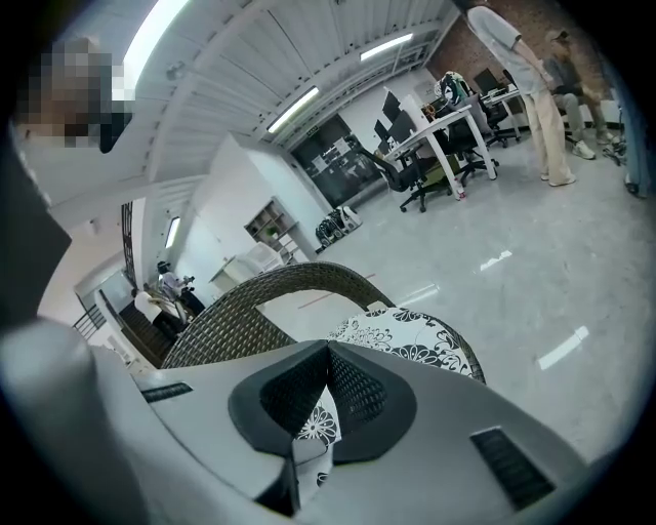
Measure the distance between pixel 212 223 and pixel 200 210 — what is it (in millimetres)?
455

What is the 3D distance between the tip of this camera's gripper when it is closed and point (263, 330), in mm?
336

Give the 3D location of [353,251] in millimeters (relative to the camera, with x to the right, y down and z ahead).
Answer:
(304, -128, 1896)

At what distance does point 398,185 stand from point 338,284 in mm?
1628

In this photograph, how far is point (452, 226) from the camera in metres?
1.018

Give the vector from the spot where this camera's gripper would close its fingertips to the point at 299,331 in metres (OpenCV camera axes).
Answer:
(-0.237, 0.539, 1.132)

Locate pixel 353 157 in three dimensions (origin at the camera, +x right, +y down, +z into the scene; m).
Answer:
(0.720, -3.075, 4.014)

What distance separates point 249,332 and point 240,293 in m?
0.106

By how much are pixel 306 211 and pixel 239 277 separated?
196.2 cm

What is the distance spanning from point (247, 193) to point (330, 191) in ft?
9.111

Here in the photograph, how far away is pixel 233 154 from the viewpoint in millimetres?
2180

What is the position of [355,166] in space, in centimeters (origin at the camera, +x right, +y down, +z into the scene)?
(78.9, -283.6, 414.1)

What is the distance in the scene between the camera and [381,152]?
268.4cm

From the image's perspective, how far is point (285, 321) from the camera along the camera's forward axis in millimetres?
1546

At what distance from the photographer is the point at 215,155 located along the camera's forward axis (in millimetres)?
2205

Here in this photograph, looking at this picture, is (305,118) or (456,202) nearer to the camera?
(456,202)

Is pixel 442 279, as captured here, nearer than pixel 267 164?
Yes

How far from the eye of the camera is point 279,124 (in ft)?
7.370

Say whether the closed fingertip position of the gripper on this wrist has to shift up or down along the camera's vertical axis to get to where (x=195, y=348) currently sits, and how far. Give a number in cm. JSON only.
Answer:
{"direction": "down", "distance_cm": 14.7}

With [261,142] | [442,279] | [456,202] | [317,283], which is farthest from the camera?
[261,142]

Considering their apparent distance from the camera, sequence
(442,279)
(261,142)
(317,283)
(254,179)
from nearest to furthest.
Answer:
(317,283) → (442,279) → (254,179) → (261,142)

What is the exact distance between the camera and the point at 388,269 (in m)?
1.170

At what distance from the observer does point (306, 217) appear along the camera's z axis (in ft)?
9.652

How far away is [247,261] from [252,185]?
63.63 inches

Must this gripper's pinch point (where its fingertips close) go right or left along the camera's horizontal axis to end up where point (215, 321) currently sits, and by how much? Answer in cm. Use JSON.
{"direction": "left", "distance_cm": 27.5}

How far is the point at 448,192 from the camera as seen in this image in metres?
1.384

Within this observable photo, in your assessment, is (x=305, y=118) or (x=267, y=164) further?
(x=305, y=118)
